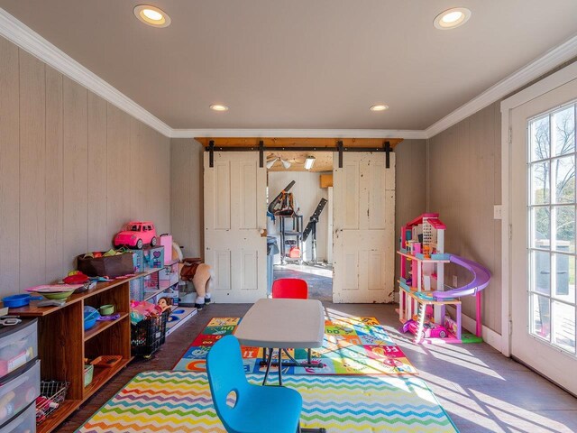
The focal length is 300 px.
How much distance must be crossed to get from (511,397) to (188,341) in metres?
2.86

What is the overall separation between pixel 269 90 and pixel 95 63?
4.89ft

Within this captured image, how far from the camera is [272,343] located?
1.53m

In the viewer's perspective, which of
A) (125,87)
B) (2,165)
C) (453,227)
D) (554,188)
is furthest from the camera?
(453,227)

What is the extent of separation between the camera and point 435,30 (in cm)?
198

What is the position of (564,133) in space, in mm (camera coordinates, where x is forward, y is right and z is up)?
(2246, 2096, 626)

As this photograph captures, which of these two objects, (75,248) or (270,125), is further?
(270,125)

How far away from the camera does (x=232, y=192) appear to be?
445 centimetres

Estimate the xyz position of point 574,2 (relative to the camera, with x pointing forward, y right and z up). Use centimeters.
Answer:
(173, 167, 125)

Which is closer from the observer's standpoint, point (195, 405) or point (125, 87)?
point (195, 405)

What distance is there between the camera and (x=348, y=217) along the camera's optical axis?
445cm

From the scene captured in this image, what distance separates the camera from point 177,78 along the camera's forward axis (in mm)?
2682

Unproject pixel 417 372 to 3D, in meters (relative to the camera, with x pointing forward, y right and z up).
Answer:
(2.52, 1.10, -1.32)

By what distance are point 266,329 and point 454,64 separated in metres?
2.54

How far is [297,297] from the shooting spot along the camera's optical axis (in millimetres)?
2652

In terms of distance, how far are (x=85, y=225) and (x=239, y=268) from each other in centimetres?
222

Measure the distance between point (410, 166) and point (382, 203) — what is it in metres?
0.71

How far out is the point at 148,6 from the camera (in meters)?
1.75

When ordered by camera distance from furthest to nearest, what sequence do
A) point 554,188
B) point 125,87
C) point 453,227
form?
1. point 453,227
2. point 125,87
3. point 554,188

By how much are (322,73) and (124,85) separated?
1889 millimetres

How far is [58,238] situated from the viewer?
2.33 m

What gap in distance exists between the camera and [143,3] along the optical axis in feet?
5.68

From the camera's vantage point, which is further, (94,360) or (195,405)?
(94,360)
